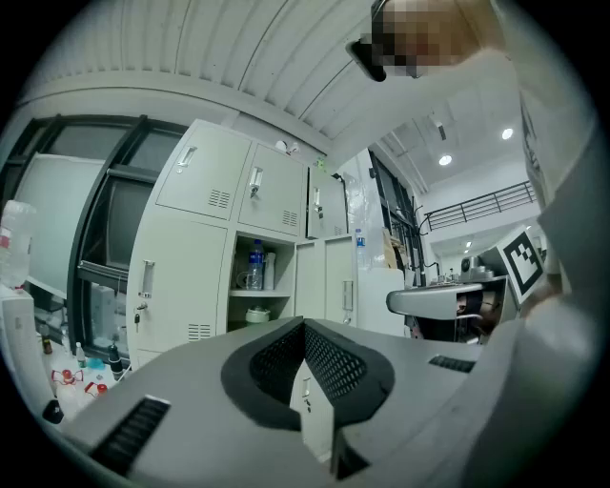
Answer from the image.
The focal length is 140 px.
Quick one: depth of the locker bank near column 205, row 249? Answer: 15.5 in.
Measured from the camera, is pixel column 188, row 255 farther than the greenish lid near column 257, row 316? Answer: Nope.
How far does pixel column 389, row 150 lie from the point of view of this shot? Answer: 154.0 in.
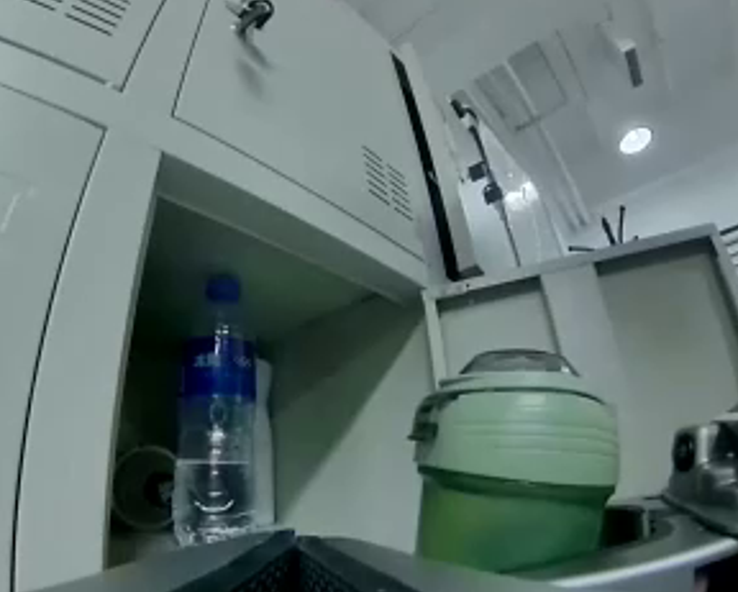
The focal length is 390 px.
Quick one: depth of the green shaker bottle near column 511, row 472? Answer: 4.9 in.
Measured from the camera, is pixel column 449, row 457 farther than pixel column 367, row 78? Answer: Nope.
How far does pixel column 570, row 401 lie from the point of view of this shot? Answer: 5.4 in.
